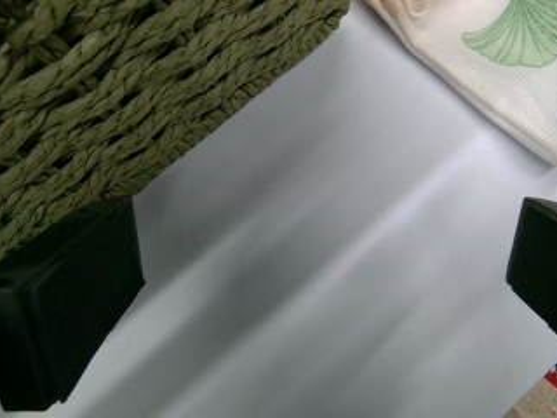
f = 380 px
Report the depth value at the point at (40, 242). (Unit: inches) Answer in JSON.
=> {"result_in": 2.7}
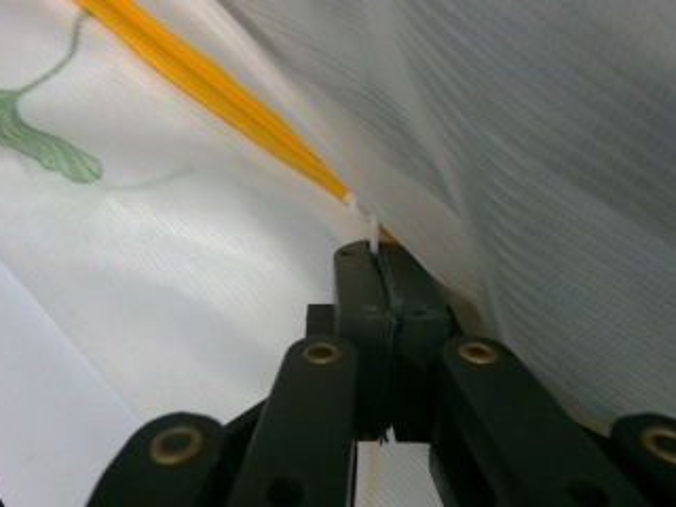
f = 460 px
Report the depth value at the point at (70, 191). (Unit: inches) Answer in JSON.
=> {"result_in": 5.5}
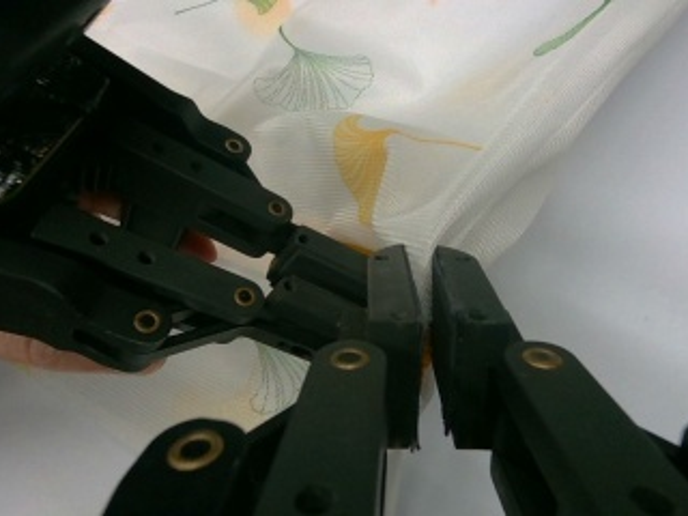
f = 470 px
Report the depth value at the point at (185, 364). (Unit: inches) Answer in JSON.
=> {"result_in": 7.5}
